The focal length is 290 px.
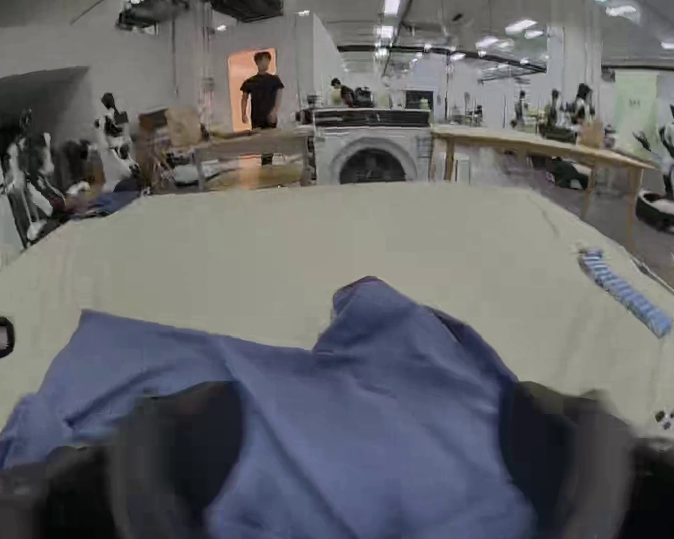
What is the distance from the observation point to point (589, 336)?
0.30 m

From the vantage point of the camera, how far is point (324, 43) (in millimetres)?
5415

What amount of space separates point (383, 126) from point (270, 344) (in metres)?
1.23

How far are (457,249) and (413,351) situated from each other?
0.33m

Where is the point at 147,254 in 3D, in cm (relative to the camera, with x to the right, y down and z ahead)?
(-46.0, -3.0, 60.2)

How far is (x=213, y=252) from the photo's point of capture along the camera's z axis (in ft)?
1.96

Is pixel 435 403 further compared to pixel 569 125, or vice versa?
pixel 569 125

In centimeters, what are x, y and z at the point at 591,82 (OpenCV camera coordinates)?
(514.2, -383.6, 339.1)

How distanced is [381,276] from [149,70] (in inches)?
251.35

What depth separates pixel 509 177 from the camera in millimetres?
3522

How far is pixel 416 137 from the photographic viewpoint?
126.8 cm

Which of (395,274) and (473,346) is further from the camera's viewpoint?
(395,274)

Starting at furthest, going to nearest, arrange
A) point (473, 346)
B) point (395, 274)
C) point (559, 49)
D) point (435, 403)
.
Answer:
point (559, 49), point (395, 274), point (473, 346), point (435, 403)

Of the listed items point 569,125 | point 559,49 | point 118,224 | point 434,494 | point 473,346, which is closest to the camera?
point 434,494

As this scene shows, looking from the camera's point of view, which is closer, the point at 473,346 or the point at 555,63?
the point at 473,346

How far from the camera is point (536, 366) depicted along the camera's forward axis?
282mm

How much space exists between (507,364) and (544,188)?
154.79 inches

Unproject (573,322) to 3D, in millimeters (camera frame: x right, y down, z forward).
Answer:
(354, 88, 330)

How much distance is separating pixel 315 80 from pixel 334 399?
21.611ft

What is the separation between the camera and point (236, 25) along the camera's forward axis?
14.617 ft

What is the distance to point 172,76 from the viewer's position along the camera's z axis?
4.49 metres

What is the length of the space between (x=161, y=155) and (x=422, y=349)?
4.93m

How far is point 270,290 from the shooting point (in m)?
0.47
